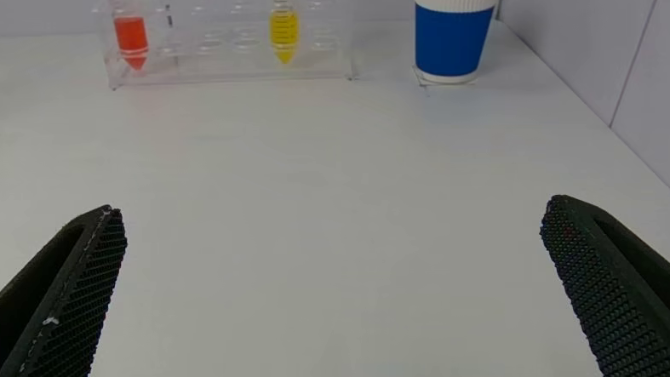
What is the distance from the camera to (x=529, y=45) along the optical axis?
61.8cm

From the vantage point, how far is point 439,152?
43.0cm

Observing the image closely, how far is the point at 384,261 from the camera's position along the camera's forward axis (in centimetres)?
32.3

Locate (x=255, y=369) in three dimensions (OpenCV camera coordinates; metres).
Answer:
(-0.038, 0.086, 0.256)

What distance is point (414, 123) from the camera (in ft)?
1.543

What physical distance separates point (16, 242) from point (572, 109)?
17.50 inches

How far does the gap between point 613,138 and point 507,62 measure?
6.46 inches

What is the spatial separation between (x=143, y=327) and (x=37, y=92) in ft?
1.161

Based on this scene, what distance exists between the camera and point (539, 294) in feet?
0.992

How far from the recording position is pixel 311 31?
0.542m

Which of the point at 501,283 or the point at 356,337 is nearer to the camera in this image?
the point at 356,337

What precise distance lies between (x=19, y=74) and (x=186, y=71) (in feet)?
0.607

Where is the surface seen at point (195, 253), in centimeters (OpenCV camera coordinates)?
(-8.5, 3.9, 32.8)

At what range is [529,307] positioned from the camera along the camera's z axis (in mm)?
295

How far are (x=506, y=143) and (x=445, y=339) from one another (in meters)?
0.215

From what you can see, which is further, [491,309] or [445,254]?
[445,254]

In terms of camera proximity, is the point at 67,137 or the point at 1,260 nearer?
the point at 1,260

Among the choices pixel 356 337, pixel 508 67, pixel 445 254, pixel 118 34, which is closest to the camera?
pixel 356 337

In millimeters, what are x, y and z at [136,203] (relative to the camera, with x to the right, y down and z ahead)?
(-136, 10, 371)

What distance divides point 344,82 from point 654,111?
0.837 feet

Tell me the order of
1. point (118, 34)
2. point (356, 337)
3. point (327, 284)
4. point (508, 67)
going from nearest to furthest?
point (356, 337) → point (327, 284) → point (118, 34) → point (508, 67)

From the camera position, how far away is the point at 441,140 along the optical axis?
44.8cm

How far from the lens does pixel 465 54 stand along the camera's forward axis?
1.705 feet
